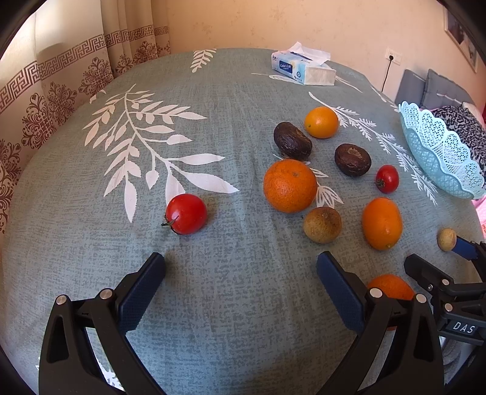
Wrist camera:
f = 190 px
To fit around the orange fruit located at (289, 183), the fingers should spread 38mm.
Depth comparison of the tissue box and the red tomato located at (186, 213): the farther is the tissue box.
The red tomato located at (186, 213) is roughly 28mm across.
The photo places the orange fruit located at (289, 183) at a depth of 119mm.
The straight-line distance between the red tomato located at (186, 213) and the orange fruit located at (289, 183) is 69mm.
